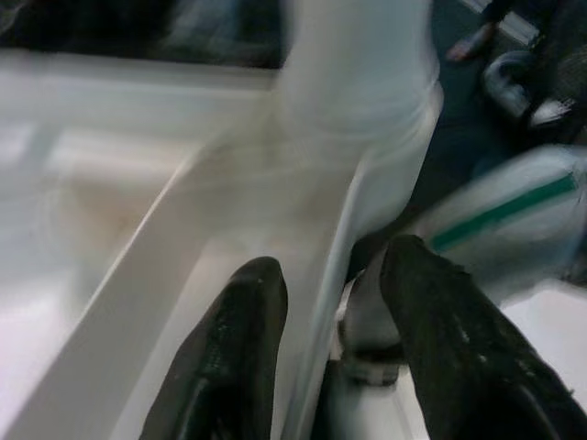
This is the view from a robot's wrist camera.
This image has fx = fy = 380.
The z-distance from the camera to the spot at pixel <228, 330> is 6.6 centimetres.
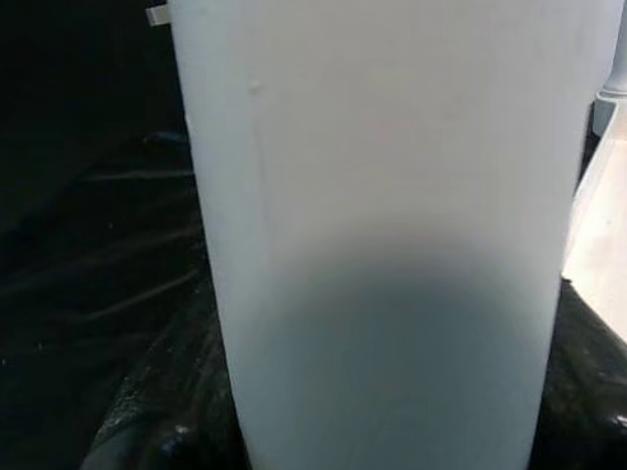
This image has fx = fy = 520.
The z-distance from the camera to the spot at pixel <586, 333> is 6.4 centimetres.
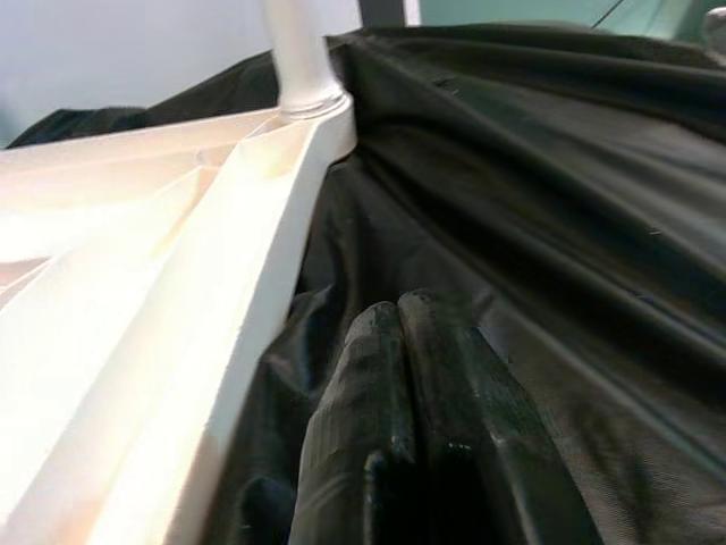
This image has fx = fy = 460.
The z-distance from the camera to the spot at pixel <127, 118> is 41.2 centimetres.
